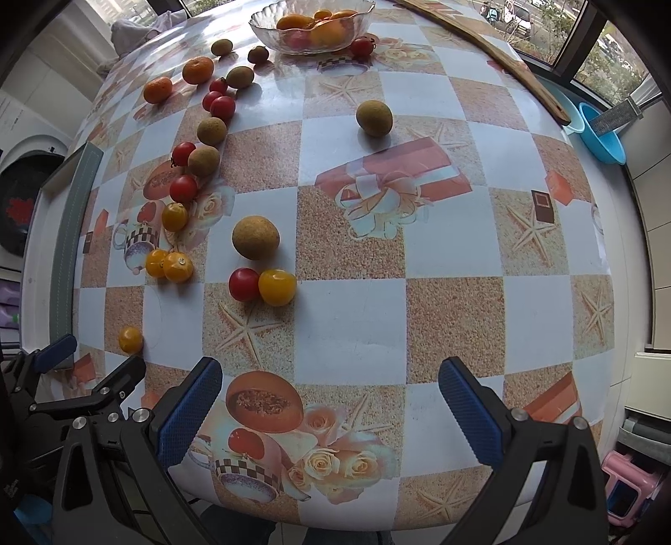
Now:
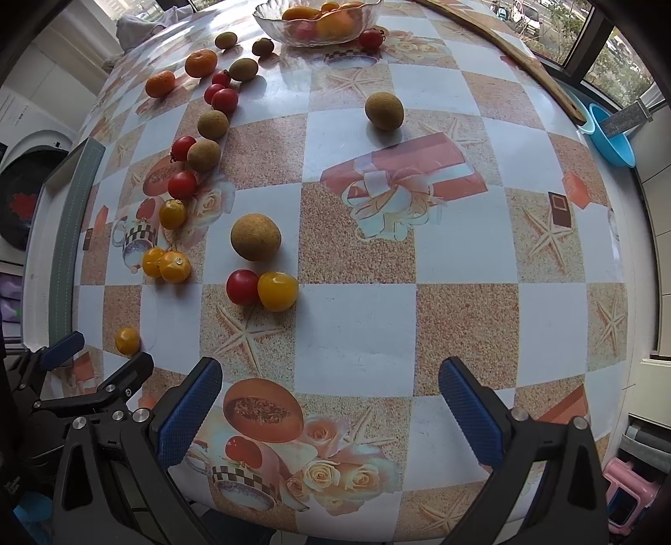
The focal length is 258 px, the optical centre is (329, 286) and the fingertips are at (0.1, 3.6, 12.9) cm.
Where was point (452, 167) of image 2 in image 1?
[438, 169]
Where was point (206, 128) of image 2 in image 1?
[206, 134]
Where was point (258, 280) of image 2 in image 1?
[259, 277]
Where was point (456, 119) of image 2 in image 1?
[442, 124]
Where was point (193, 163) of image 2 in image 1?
[194, 168]
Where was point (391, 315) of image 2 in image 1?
[384, 307]
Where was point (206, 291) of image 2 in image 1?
[208, 290]
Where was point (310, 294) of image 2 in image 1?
[308, 290]
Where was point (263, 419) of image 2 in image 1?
[264, 410]
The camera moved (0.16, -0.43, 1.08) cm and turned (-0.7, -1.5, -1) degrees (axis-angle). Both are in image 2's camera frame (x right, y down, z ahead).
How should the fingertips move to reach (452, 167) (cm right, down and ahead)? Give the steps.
In image 1: (438, 169)
Lens distortion: too large to triangulate
Depth by eye ≈ 13.8 cm
Right of the camera ≈ 7.8 cm
Down from the camera ≈ -7.6 cm
Offset = (right, down, depth) - fingertips = (7.8, -7.6, 13.8) - (0.1, 3.6, 12.9) = (7.7, -11.2, 0.9) cm
If I closed now, would that point be between the fingertips? no
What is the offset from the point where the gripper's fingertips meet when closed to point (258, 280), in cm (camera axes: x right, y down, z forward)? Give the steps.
In image 1: (259, 277)
Lens distortion: small
Without the rotation = (259, 277) rotated by (0.7, 1.5, 1) degrees = (266, 273)
Shift in x = 266 - 258 = 8 px, too small to triangulate
Depth by eye ≈ 13.7 cm
Right of the camera = (x - centre x) · depth / focal length = (258 - 329) · 13.7 / 258 = -3.8 cm
Down from the camera = (y - centre y) · depth / focal length = (280 - 286) · 13.7 / 258 = -0.3 cm
Offset = (right, down, depth) - fingertips = (-3.8, -0.3, 13.7) - (0.1, 3.6, 12.9) = (-3.9, -3.9, 0.8) cm
If I closed now, would that point be between the fingertips? no
